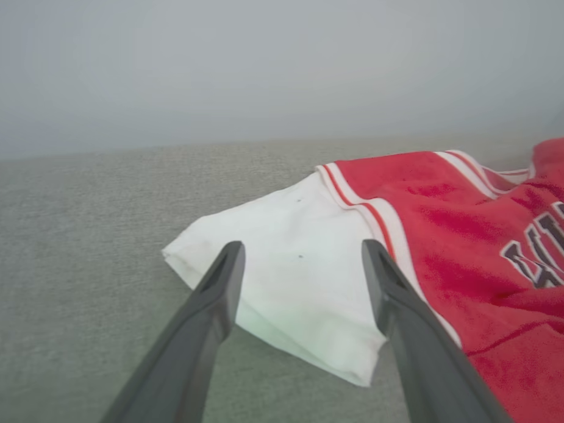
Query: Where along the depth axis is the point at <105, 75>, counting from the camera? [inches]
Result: 12.4in
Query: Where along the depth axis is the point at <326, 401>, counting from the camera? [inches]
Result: 5.8in
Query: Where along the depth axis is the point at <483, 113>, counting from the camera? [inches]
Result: 16.4in
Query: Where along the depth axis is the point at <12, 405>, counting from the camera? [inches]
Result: 5.7in
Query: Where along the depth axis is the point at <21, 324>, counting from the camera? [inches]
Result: 6.7in
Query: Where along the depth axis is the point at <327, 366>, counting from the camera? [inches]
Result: 6.2in
